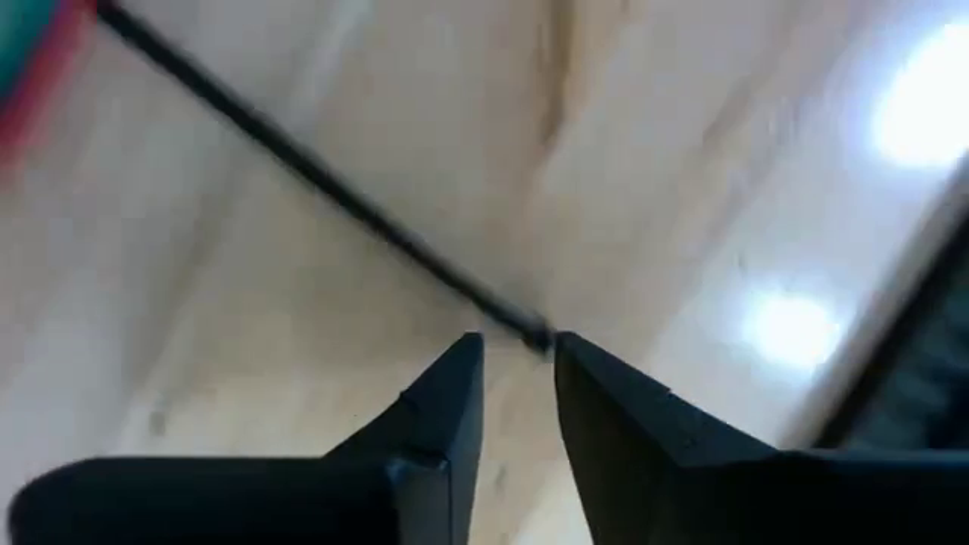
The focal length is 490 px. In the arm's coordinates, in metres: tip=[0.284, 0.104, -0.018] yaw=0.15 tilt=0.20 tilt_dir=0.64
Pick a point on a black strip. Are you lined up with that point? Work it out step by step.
Black strip: pixel (132, 29)
Where the gripper would land: (525, 349)
Gap right in the image ≈ -0.069 m
Gap up in the image ≈ 0.064 m
Image right, in the arm's axes = (cos(yaw), sin(yaw)) = (cos(0.15), sin(0.15)) = (0.989, 0.149)
Image up, in the arm's axes = (-sin(yaw), cos(yaw)) = (-0.149, 0.989)
Move = gap right · image right + gap up · image up = -0.069 · (0.989, 0.149) + 0.064 · (-0.149, 0.989) = (-0.078, 0.053) m
New position = tip + move = (0.284, 0.104) + (-0.078, 0.053) = (0.206, 0.157) m
Length of the move = √((-0.078)² + 0.053²) = 0.094 m
Lined up (within 0.02 m)? 0.094 ≥ 0.02, so no
